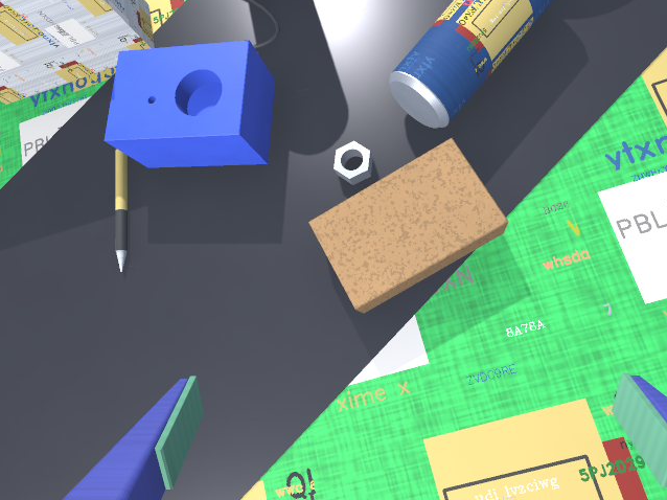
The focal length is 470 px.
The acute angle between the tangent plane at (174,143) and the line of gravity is 0°.
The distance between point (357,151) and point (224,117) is 96 mm.
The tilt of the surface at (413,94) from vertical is 1°.
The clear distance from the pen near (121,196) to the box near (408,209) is 158 mm.
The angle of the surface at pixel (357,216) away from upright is 90°.
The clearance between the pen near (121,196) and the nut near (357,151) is 175 mm.
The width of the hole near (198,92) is 36 mm.
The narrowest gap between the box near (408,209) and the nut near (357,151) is 19 mm.
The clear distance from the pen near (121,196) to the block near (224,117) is 17 mm.
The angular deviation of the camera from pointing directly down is 18°.
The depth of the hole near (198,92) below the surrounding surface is 17 mm.
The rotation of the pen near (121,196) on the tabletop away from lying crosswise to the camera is 84°.
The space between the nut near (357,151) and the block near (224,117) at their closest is 58 mm.
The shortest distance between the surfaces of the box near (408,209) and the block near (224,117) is 73 mm.
